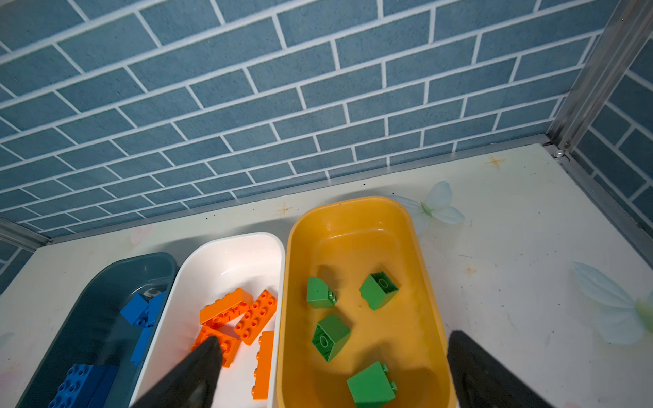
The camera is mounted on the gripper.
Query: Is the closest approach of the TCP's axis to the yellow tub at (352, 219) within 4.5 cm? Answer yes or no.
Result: No
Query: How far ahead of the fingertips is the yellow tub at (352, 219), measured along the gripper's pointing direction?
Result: 24.6 cm
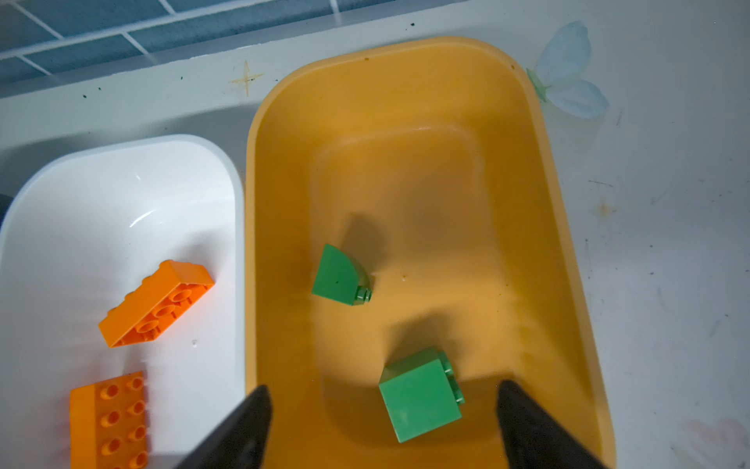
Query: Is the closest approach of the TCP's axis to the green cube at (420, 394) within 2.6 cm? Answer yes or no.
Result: No
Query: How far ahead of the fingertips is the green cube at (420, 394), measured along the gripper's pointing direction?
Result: 3.6 cm
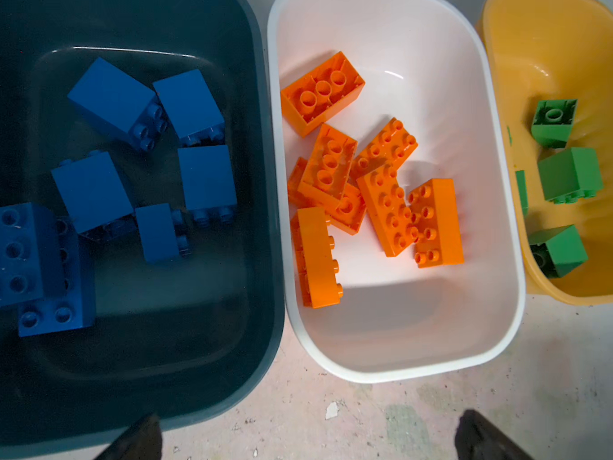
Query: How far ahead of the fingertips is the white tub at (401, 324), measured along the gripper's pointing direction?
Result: 13.2 cm
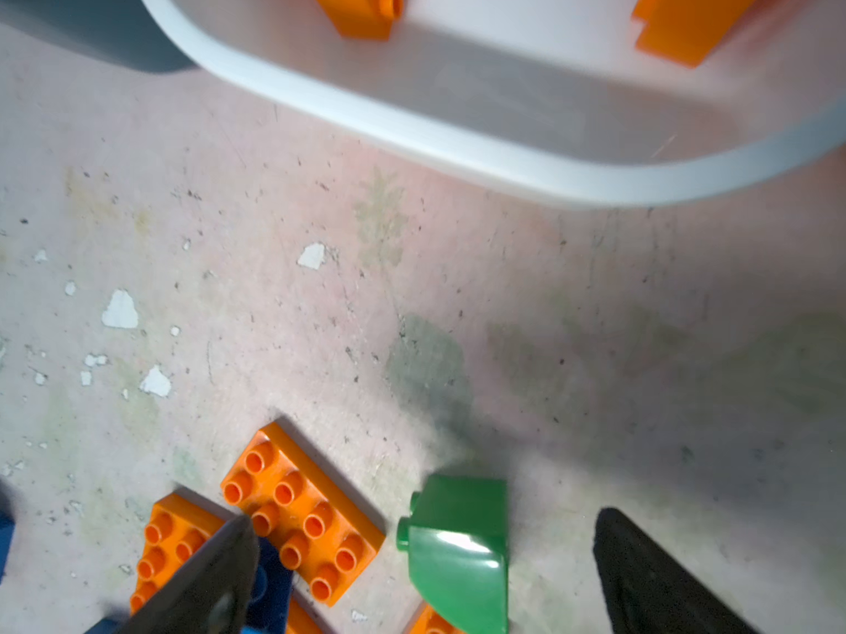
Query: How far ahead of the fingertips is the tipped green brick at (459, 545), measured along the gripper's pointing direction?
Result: 0.8 cm
